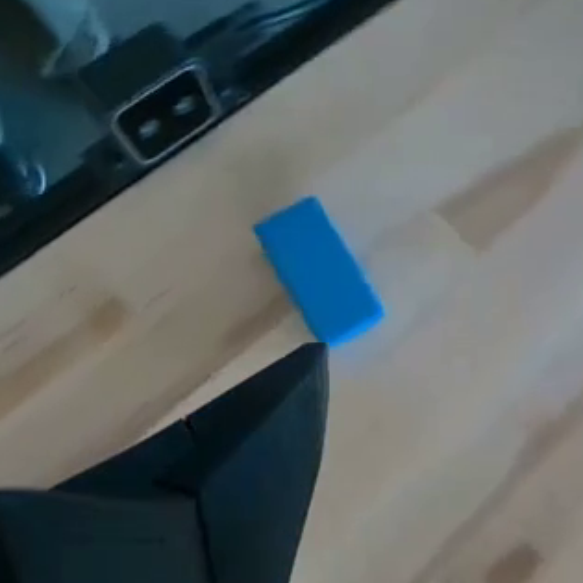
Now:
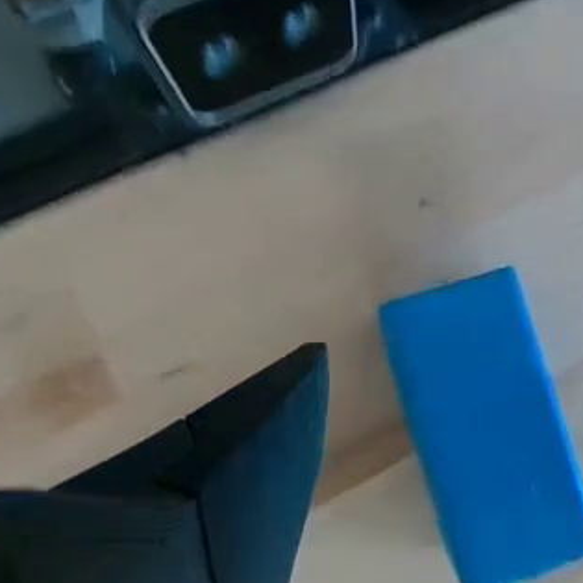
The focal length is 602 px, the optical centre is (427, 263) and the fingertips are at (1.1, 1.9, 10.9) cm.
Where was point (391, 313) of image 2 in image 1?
[259, 228]
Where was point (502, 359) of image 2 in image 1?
[317, 238]
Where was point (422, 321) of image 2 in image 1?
[275, 228]
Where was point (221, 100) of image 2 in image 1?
[156, 151]
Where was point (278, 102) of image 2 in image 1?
[183, 145]
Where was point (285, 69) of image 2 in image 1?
[184, 127]
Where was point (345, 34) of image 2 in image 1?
[208, 105]
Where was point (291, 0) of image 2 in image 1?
[176, 96]
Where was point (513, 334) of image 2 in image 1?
[320, 225]
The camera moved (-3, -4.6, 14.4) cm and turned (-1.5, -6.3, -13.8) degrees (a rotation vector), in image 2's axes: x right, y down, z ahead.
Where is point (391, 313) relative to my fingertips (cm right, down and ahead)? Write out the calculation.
Same point in image 1: (259, 228)
Lens distortion: small
Corrected for the turn = (259, 228) rotated by (1.5, 6.3, 13.8) degrees = (342, 183)
Shift in y = 183 - 313 = -130 px
Pixels from centre = 183 - 263 = -80 px
Depth = (focal length * move down - pixels from centre * move ahead) / shift = (602 * (-4.6) - (-80) * 14.4) / (-130) = (-2769.2 - (-1152)) / (-130) = -1617.2 / (-130) = 12.4 cm
Right of the camera = (x - centre x) * depth / focal length = (391 - 427) * 12.4 / 602 = -0.7 cm
Down from the camera = (y - centre y) * depth / focal length = (313 - 263) * 12.4 / 602 = 1.0 cm
From the fingertips = (right, down, depth) - fingertips = (-0.7, 1.0, 12.4) - (1.1, 1.9, 10.9) = (-1.8, -0.9, 1.5) cm
Between the fingers? no
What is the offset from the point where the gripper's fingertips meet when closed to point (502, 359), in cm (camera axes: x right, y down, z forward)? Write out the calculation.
Same point in image 1: (317, 238)
Lens distortion: small
Corrected for the turn = (317, 238) rotated by (1.5, 6.3, 13.8) degrees = (394, 205)
Shift in y = 205 - 359 = -154 px
Pixels from centre = 205 - 263 = -58 px
Depth = (focal length * move down - pixels from centre * move ahead) / shift = (602 * (-4.6) - (-58) * 14.4) / (-154) = (-2769.2 - (-835.2)) / (-154) = -1934 / (-154) = 12.6 cm
Right of the camera = (x - centre x) * depth / focal length = (502 - 427) * 12.6 / 602 = 1.6 cm
Down from the camera = (y - centre y) * depth / focal length = (359 - 263) * 12.6 / 602 = 2.0 cm
From the fingertips = (right, down, depth) - fingertips = (1.6, 2.0, 12.6) - (1.1, 1.9, 10.9) = (0.5, 0.1, 1.7) cm
Between the fingers? no
